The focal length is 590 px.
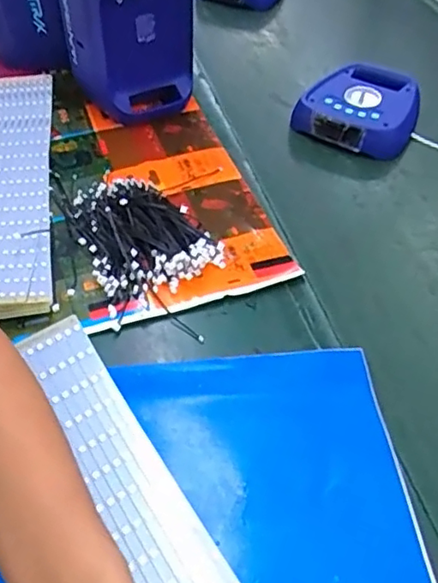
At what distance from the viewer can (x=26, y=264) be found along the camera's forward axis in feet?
2.12

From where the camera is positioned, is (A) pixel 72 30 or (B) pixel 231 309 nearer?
(B) pixel 231 309

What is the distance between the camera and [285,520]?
1.624 ft

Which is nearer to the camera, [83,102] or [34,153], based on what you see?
[34,153]

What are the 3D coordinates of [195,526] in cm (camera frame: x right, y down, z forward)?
(-2.1, 19.5, 48.9)

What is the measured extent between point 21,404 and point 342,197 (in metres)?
0.55

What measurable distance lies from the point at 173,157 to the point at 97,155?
0.345 feet

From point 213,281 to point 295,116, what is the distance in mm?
328

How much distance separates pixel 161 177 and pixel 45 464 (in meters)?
0.51

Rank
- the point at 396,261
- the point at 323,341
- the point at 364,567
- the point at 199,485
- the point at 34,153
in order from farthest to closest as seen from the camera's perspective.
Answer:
the point at 34,153 > the point at 396,261 > the point at 323,341 > the point at 199,485 > the point at 364,567

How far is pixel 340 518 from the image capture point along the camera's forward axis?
0.49m

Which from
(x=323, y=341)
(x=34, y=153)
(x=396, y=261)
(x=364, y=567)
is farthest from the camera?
(x=34, y=153)

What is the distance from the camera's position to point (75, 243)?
69.1 centimetres

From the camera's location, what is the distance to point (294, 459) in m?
0.52

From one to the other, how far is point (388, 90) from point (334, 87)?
0.290 feet

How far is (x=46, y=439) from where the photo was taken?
34.3cm

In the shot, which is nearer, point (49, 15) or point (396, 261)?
point (396, 261)

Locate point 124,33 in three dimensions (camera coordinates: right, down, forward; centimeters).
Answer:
(-12.1, -32.8, 74.6)

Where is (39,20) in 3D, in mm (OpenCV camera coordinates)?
(-261, -393, 841)

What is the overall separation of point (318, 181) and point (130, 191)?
10.02 inches

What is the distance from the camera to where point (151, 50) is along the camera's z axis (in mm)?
772

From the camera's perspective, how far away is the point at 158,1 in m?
0.72

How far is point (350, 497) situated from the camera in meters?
0.50
